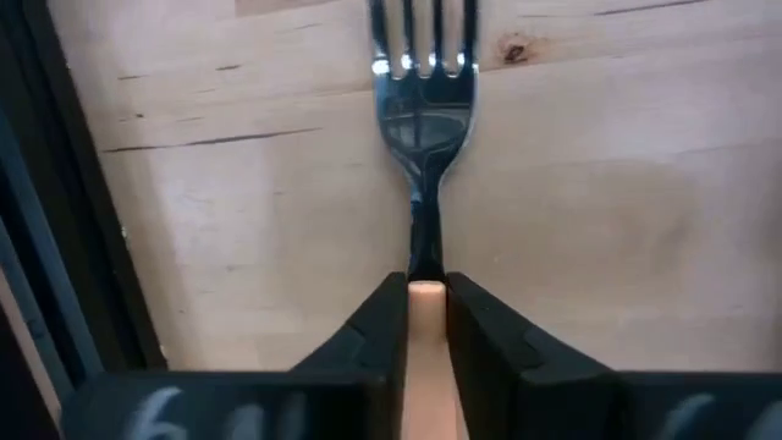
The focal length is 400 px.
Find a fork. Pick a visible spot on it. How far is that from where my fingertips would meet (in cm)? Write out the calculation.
Where the fingertips would meet: at (430, 292), depth ≈ 11.0 cm
Fork: at (422, 102), depth ≈ 8.9 cm
Ahead = object depth - fingertip depth = 8.9 - 11.0 = -2.1 cm
Right of the fingertips ≈ -0.4 cm
Down from the fingertips ≈ -4.6 cm
Distance = √(ahead² + right² + down²) = √((-2.1)² + (-0.4)² + (-4.6)²) = 5.1 cm
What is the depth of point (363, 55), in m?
0.088
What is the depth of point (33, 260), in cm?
10.1
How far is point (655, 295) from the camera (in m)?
0.097
